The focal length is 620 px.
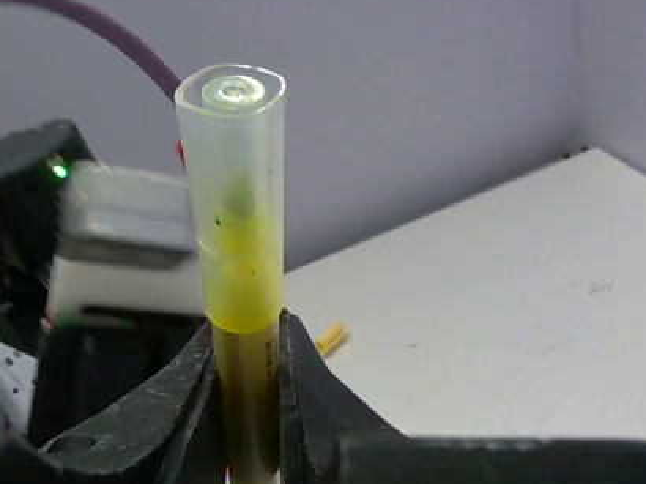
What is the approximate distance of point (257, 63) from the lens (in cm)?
77.2

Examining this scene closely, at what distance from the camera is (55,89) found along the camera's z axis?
0.707 metres

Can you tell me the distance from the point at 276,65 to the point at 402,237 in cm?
29.5

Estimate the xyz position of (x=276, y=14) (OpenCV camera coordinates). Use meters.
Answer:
(-0.057, -0.275, 0.749)

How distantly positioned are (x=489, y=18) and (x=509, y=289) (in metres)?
0.364

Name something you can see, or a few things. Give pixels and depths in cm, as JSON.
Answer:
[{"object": "yellow pen", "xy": [233, 191], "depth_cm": 8.7}]

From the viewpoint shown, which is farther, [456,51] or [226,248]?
[456,51]

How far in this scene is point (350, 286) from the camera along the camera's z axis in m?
0.830

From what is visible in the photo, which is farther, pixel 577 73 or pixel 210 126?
pixel 577 73

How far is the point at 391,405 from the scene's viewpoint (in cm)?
65.9

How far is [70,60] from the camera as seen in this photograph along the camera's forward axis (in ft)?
2.283

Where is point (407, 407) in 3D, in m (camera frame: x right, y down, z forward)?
(0.087, 0.173, 0.652)

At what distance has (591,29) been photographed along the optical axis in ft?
2.799

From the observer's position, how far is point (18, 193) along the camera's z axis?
250 mm

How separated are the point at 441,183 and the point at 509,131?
0.124 meters

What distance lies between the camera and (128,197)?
18.7cm

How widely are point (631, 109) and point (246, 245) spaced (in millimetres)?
871

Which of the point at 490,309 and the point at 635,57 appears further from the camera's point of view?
the point at 635,57
